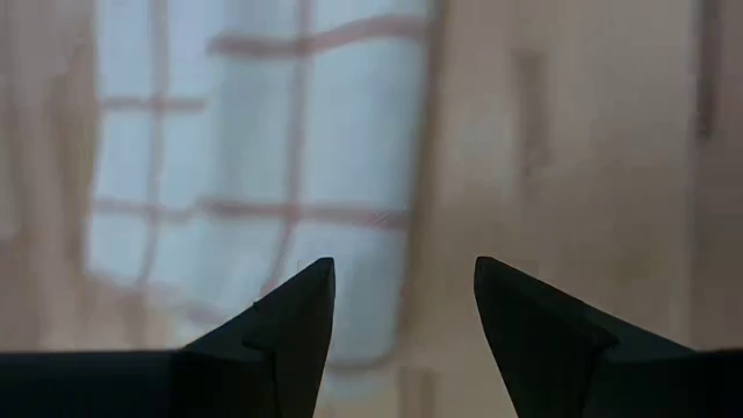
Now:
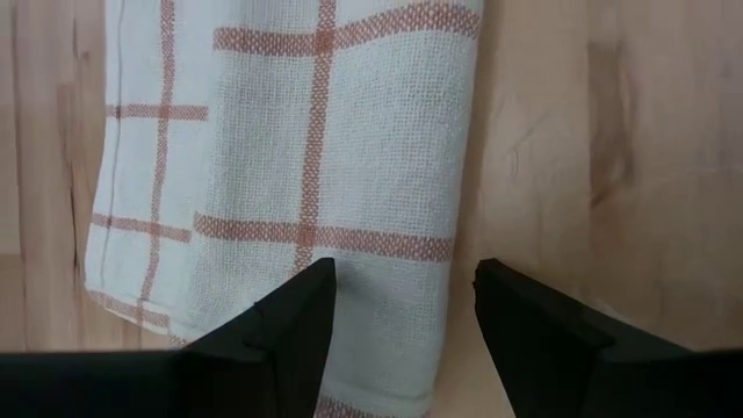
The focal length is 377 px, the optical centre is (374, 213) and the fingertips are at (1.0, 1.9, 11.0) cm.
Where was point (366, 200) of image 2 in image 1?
[341, 180]
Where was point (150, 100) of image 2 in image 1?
[144, 93]
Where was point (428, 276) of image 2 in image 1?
[392, 243]
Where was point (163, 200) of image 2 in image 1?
[156, 182]
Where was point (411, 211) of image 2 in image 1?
[378, 189]
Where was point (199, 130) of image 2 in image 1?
[192, 120]
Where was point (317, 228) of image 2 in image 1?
[301, 205]
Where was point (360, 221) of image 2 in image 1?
[337, 198]
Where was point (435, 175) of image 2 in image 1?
[397, 159]
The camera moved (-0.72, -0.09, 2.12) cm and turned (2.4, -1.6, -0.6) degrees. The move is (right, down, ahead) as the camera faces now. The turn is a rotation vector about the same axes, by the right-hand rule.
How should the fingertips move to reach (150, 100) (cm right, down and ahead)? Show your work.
Match in image 1: (144, 93)
Lens distortion: small, but there's too little parallax to triangulate reliably
Estimated depth ≈ 16.6 cm
Right of the camera = (x − centre x) × depth ÷ focal length = (150 − 374) × 16.6 ÷ 377 = -9.9 cm
Down from the camera = (y − centre y) × depth ÷ focal length = (100 − 213) × 16.6 ÷ 377 = -5.0 cm
Offset = (right, down, depth) − fingertips = (-9.9, -5.0, 16.6) − (1.0, 1.9, 11.0) = (-10.9, -6.9, 5.6) cm
Would closing now pinch that exact spot? no
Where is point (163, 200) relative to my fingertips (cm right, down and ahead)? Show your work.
Match in image 1: (156, 182)
Lens distortion: small
Corrected for the turn = (156, 182) rotated by (-2.4, 1.6, 0.6) degrees = (171, 196)
Parallax in x = 171 − 163 = 8 px, too small to triangulate
Estimated depth ≈ 16.1 cm
Right of the camera = (x − centre x) × depth ÷ focal length = (163 − 374) × 16.1 ÷ 377 = -9.0 cm
Down from the camera = (y − centre y) × depth ÷ focal length = (200 − 213) × 16.1 ÷ 377 = -0.6 cm
Offset = (right, down, depth) − fingertips = (-9.0, -0.6, 16.1) − (1.0, 1.9, 11.0) = (-10.0, -2.5, 5.1) cm
Would closing now pinch that exact spot? no
